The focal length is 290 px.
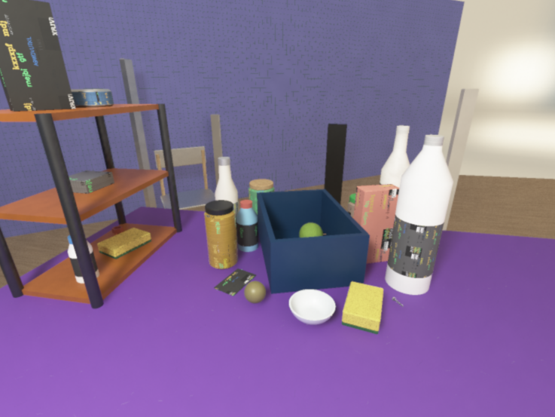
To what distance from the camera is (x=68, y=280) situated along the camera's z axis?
630 millimetres

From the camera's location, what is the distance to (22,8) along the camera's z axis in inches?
18.49

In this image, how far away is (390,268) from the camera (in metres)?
0.625

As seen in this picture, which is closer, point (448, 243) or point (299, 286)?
point (299, 286)

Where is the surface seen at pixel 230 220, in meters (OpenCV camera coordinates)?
(-0.105, 0.026, 0.650)

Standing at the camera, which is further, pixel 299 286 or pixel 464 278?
pixel 464 278

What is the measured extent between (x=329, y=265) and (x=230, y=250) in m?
0.227

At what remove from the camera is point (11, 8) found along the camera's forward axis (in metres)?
0.460

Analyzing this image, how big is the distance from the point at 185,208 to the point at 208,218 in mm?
1747

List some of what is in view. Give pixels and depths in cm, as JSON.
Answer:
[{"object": "bottle", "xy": [419, 219], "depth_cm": 54.9}, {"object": "bowl", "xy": [312, 306], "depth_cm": 56.7}, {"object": "box", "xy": [90, 181], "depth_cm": 63.2}, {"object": "sponge", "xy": [363, 308], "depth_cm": 52.4}]

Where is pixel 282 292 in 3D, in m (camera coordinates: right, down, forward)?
(0.009, 0.173, 0.610)

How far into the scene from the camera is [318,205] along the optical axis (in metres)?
0.870

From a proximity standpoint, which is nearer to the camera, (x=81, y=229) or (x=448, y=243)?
(x=81, y=229)

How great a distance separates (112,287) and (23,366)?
18.9 cm

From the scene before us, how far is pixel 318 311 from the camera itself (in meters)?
0.555

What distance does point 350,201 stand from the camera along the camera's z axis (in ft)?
2.718

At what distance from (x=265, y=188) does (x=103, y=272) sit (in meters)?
0.463

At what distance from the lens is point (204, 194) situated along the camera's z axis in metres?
2.591
